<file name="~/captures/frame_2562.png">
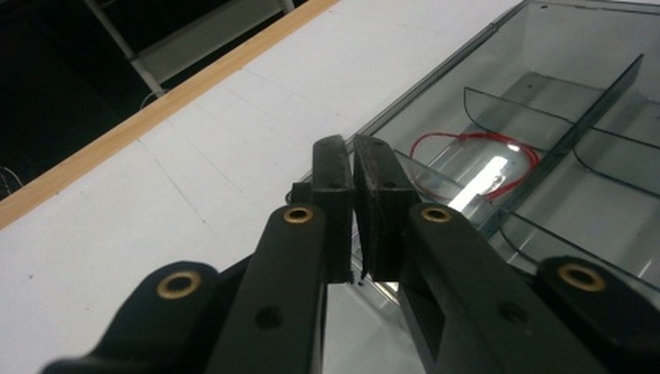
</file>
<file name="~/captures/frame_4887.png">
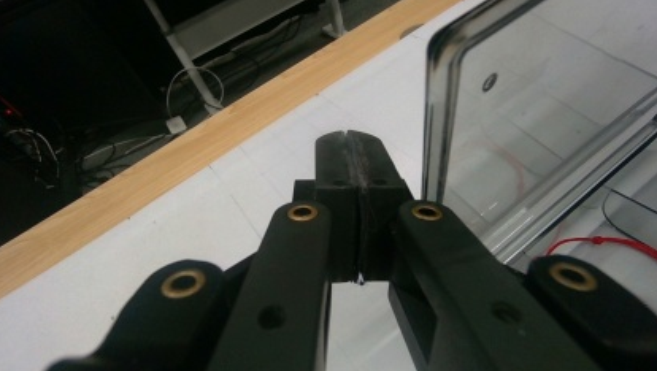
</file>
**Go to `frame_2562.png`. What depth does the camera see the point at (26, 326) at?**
20.2 centimetres

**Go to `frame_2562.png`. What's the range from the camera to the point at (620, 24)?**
16.5 centimetres

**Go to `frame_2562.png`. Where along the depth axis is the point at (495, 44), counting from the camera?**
19.0 centimetres

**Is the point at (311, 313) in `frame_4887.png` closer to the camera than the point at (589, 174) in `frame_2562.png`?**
yes

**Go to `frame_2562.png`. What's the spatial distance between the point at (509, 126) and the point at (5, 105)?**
176.6 centimetres

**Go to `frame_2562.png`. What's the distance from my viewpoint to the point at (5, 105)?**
129.3 centimetres

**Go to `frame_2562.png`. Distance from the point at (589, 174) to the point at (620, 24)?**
7.6 centimetres

